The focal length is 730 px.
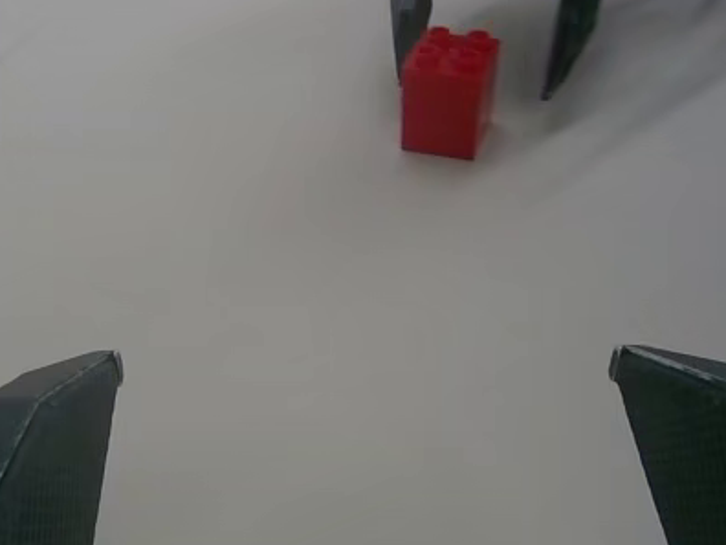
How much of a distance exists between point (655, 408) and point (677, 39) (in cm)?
31.4

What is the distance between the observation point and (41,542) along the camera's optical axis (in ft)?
0.21

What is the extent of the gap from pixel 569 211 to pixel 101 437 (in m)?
0.22

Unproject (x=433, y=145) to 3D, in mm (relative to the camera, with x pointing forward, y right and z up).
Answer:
(300, 28, 51)

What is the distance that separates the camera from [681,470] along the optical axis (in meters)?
0.09

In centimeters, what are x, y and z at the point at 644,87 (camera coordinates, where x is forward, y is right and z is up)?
(33.2, 12.1, 8.0)

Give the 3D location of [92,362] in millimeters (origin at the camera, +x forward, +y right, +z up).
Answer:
(86, -34, -11)

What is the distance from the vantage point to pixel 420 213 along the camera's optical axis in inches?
10.96

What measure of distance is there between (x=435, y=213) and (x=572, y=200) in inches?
1.98

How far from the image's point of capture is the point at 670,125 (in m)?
0.31

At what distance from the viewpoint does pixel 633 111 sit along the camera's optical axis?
318 mm

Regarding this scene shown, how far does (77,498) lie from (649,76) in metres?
0.33

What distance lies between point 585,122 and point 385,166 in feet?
0.28

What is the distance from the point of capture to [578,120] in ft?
1.03

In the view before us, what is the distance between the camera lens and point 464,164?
29.8 cm

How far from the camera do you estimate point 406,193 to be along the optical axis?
28.8 centimetres

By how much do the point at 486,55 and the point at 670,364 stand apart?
21.8 centimetres

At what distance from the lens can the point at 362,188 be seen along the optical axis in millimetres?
293
